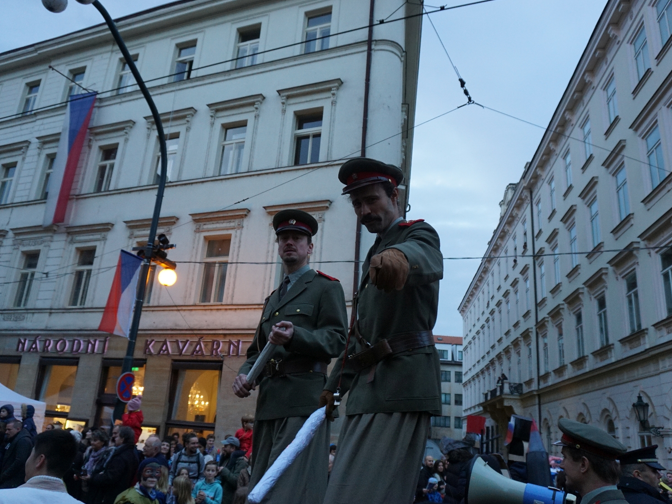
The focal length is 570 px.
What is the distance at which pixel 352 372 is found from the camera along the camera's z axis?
8.78ft

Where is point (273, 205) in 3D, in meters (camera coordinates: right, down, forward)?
(-1.82, -1.37, 16.65)

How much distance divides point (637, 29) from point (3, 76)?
968 inches

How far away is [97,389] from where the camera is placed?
56.1 feet

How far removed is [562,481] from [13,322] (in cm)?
1897

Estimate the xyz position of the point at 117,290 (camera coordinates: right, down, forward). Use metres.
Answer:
(-5.14, 0.92, 13.33)

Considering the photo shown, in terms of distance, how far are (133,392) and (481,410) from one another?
116 feet

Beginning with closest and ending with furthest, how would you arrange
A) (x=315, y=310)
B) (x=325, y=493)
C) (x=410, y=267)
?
(x=410, y=267) < (x=325, y=493) < (x=315, y=310)

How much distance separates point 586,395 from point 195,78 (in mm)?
18881

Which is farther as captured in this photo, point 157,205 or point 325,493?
point 157,205

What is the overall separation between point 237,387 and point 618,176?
65.7ft

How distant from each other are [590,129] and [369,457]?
77.3ft

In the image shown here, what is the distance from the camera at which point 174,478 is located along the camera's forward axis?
7384 millimetres

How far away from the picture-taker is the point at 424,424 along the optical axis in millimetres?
2382

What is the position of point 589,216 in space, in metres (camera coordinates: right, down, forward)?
(10.08, -1.40, 22.70)

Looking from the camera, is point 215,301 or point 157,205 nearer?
point 157,205

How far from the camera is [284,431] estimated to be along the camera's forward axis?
10.2 ft

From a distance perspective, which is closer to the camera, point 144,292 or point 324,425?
point 324,425

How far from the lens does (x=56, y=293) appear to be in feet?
61.1

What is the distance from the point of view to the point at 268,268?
16.1m

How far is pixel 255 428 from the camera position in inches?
134

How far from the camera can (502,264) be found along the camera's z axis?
39.3 meters

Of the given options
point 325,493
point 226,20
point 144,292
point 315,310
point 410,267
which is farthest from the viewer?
point 226,20
